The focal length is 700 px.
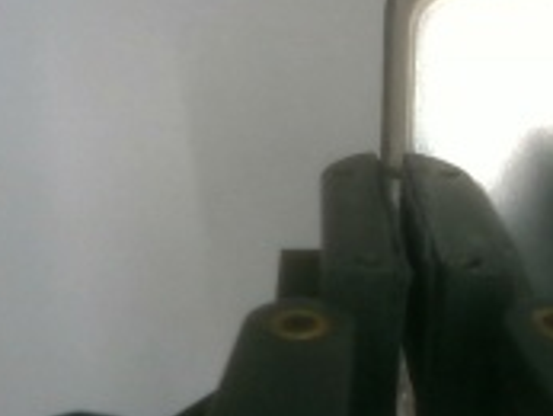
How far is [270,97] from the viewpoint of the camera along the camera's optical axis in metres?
0.192

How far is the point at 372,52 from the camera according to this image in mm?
200

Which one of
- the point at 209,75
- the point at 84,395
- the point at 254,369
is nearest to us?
the point at 254,369

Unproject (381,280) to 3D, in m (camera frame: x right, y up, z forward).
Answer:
(0.012, -0.008, 0.076)

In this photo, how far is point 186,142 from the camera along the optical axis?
0.611ft

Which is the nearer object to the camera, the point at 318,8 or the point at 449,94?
the point at 449,94

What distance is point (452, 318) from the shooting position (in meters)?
0.073

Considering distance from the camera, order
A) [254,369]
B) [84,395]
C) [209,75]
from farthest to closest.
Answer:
[209,75]
[84,395]
[254,369]

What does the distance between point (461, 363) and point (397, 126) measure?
0.046 m

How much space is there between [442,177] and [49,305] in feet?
0.367

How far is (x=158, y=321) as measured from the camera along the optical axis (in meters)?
0.172

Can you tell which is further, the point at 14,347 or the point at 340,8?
the point at 340,8

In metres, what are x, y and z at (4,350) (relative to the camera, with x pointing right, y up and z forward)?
(-0.062, -0.033, 0.167)

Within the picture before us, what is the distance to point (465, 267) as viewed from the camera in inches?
2.89

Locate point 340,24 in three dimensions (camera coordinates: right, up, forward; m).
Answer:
(0.019, 0.054, 0.202)

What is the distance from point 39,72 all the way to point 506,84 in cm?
13.2

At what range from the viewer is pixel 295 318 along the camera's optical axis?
0.236 feet

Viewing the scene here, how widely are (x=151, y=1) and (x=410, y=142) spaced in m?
0.117

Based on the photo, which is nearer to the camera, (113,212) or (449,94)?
(449,94)

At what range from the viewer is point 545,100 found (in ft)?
0.331

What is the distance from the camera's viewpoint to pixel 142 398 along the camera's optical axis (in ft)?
0.546

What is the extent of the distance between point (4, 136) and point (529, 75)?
13.5cm
